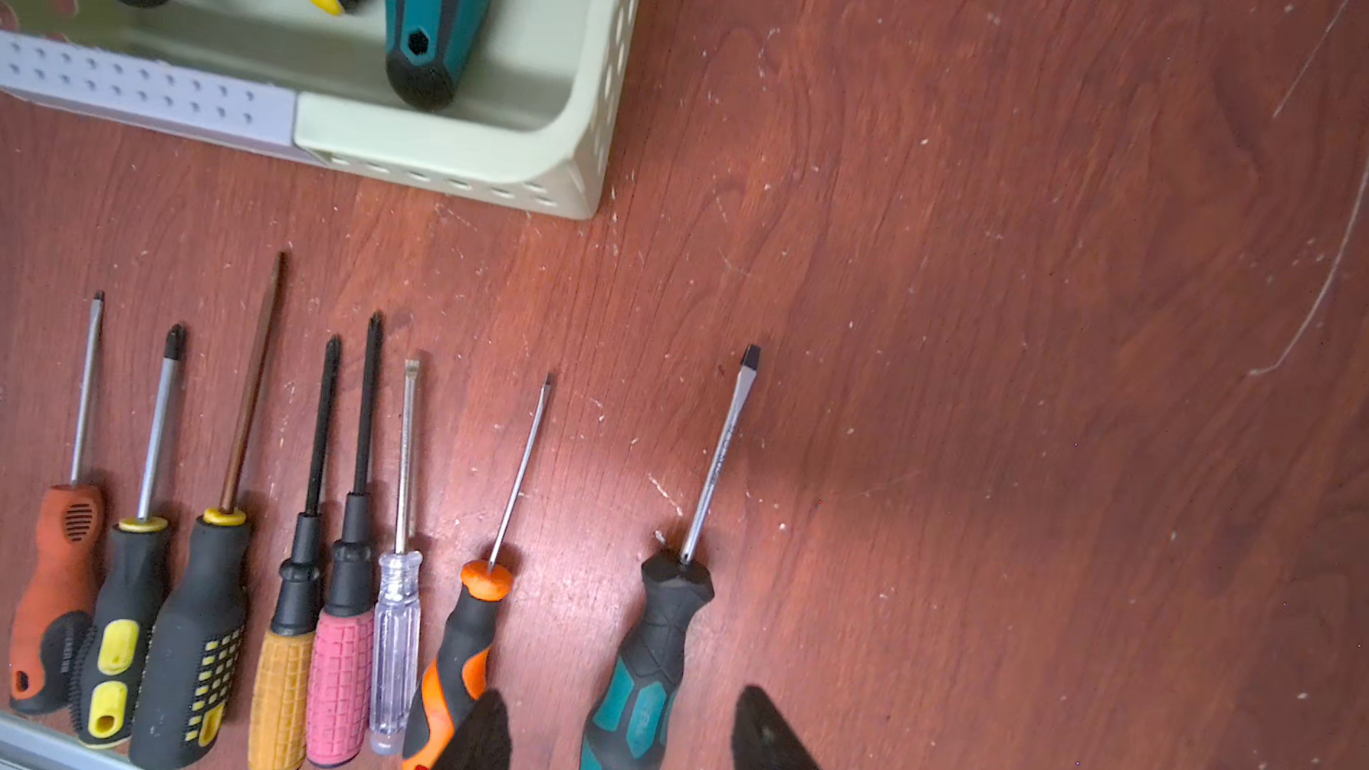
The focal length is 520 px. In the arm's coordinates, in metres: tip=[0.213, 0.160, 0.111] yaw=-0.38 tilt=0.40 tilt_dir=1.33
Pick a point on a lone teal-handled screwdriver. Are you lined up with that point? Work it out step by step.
Lone teal-handled screwdriver: at (660, 621)
Where the gripper would land: (650, 565)
Error right in the image ≈ 0.004 m
Error up in the image ≈ -0.018 m
Image right, in the arm's axes = (cos(yaw), sin(yaw)) = (cos(-0.38), sin(-0.38)) = (0.929, -0.371)
Image up, in the arm's axes = (-sin(yaw), cos(yaw)) = (0.371, 0.929)
Move = error right · image right + error up · image up = 0.004 · (0.929, -0.371) + (-0.018) · (0.371, 0.929) = (-0.003, -0.018) m
Target = tip + move = (0.213, 0.160) + (-0.003, -0.018) = (0.210, 0.142) m
Distance to move = √((-0.003)² + (-0.018)²) = 0.018 m
Lined up (within 0.02 m)? 0.018 < 0.02, so yes
